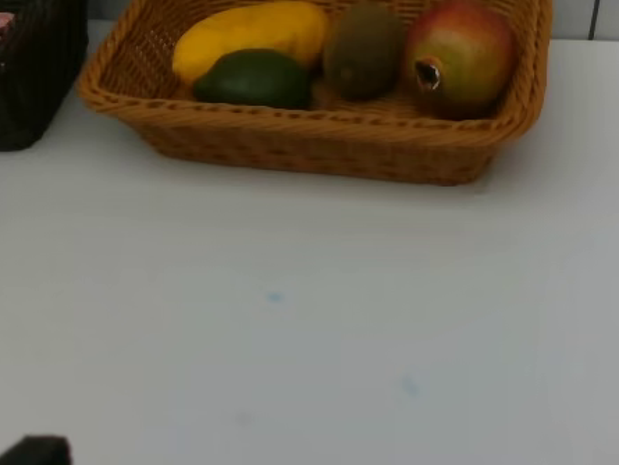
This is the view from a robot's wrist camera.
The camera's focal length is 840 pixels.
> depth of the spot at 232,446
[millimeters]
432 millimeters or so.
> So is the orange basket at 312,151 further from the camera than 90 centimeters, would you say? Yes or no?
no
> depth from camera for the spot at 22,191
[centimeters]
59.8 centimeters, roughly.
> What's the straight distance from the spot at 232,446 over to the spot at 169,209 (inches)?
Roughly 7.6 inches in a straight line.
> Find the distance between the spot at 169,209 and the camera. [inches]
Estimated at 22.4 inches.
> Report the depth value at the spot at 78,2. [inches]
Maybe 24.8 inches.
